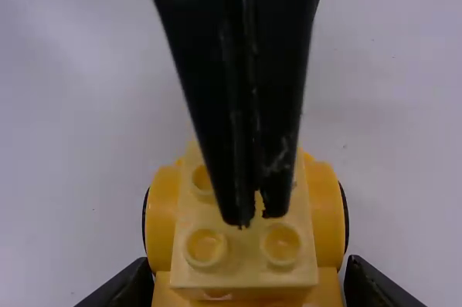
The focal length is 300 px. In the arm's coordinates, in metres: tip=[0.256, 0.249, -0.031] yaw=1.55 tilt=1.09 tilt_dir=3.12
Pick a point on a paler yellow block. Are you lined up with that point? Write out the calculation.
Paler yellow block: at (241, 262)
Spot straight below the gripper: (250, 274)
Error right in the picture ≈ -0.003 m
Error up in the picture ≈ -0.006 m, after correcting for the viewing angle (in raw pixels, the point is above the landing spot)
Picture right, in the arm's axes = (cos(yaw), sin(yaw)) = (cos(1.55), sin(1.55)) = (0.021, 1.000)
Picture up, in the arm's axes = (-sin(yaw), cos(yaw)) = (-1.000, 0.021)
Move = error right · picture right + error up · picture up = -0.003 · (0.021, 1.000) + (-0.006) · (-1.000, 0.021) = (0.006, -0.003) m
Goal = tip + move = (0.256, 0.249) + (0.006, -0.003) = (0.262, 0.246) m
Distance to move = √(0.006² + (-0.003)²) = 0.007 m
Lined up (within 0.02 m)? 0.007 < 0.02, so yes
